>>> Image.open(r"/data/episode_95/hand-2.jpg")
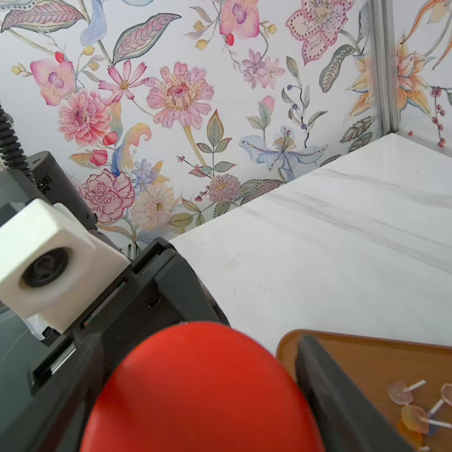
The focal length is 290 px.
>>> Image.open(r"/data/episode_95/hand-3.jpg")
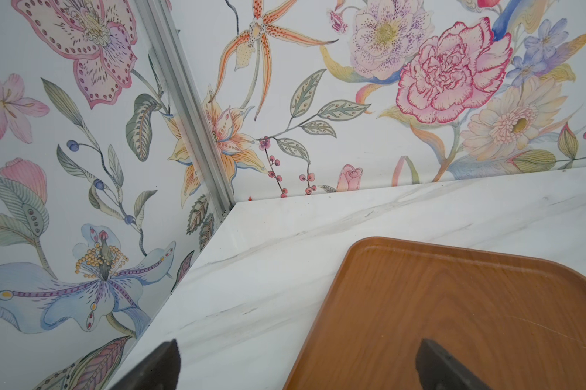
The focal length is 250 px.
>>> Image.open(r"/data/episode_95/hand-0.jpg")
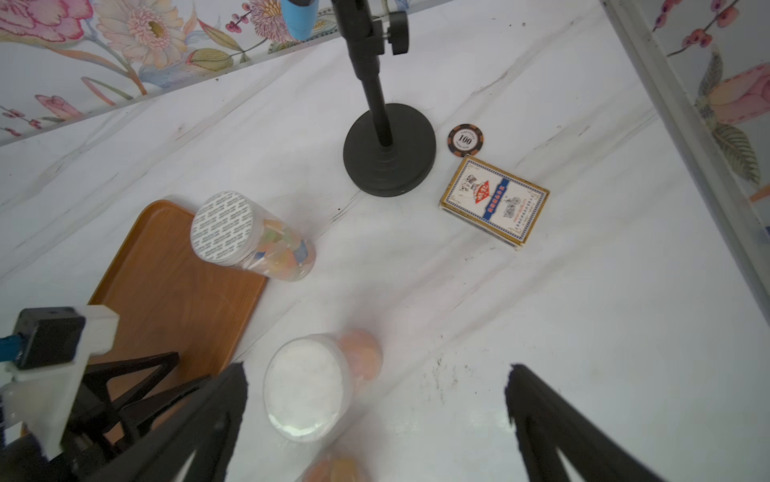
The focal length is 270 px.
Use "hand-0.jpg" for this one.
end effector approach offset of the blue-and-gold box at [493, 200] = 19.1 centimeters.
